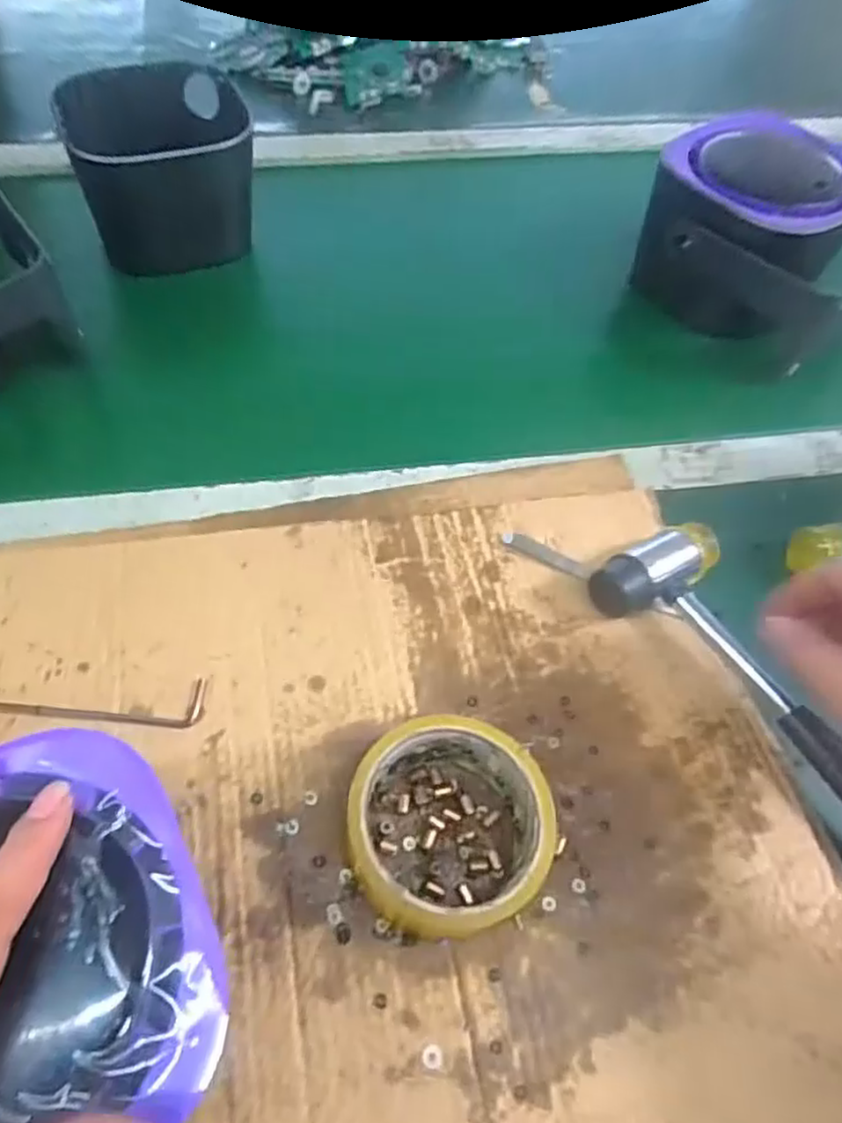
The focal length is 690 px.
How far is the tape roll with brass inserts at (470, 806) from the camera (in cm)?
31.9
